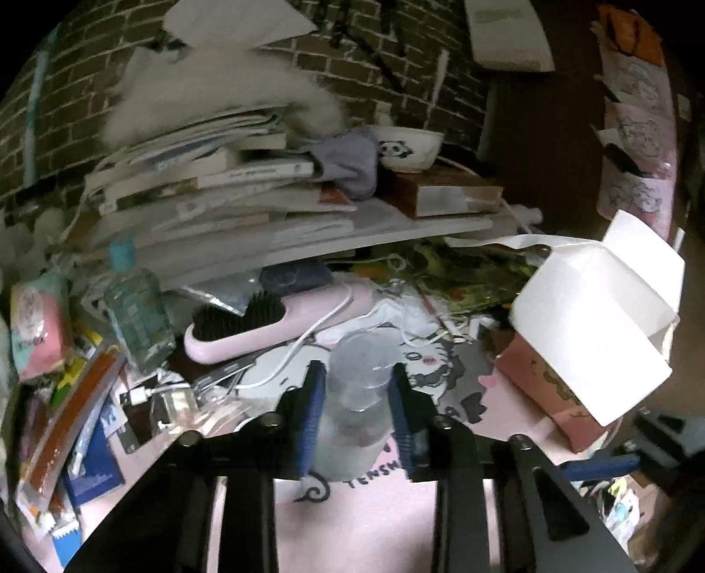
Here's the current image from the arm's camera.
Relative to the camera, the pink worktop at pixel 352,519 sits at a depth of 126 millimeters.
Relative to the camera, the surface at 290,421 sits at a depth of 84 millimeters.
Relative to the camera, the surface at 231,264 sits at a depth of 223 millimeters.
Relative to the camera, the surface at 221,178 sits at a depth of 233 millimeters.
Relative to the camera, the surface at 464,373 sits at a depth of 245 millimeters.
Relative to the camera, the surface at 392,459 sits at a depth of 166 millimeters.
